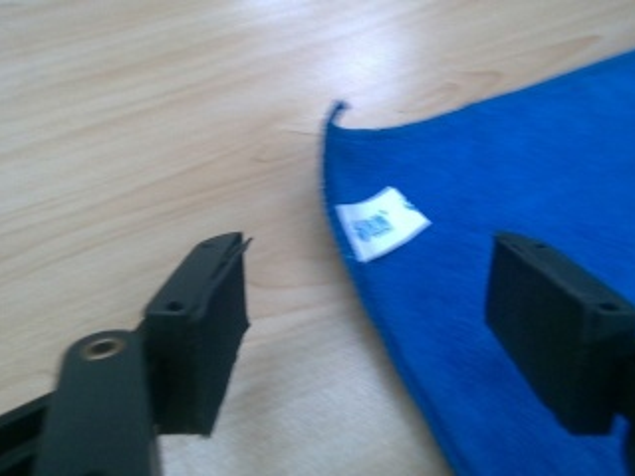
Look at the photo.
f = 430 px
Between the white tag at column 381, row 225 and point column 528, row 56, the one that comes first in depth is the white tag at column 381, row 225.
